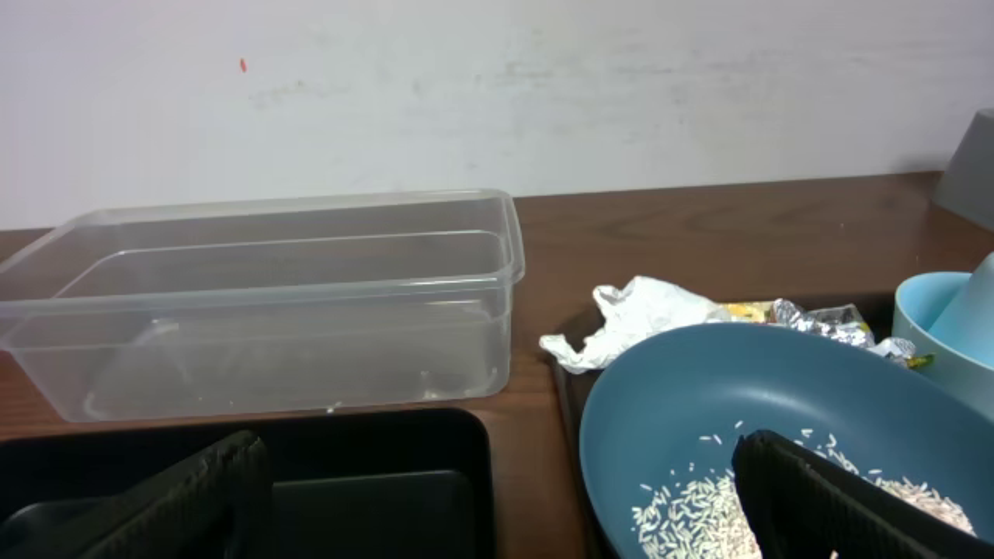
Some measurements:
What's the sideways correction so the jaws line up with the dark-blue bowl at [712, 374]? [centimetres] Format: JSON Count right as positive.
Answer: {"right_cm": 13.0}
Let me know the depth of the dark-blue bowl at [712, 374]. [centimetres] Format: JSON
Answer: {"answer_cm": 31.1}
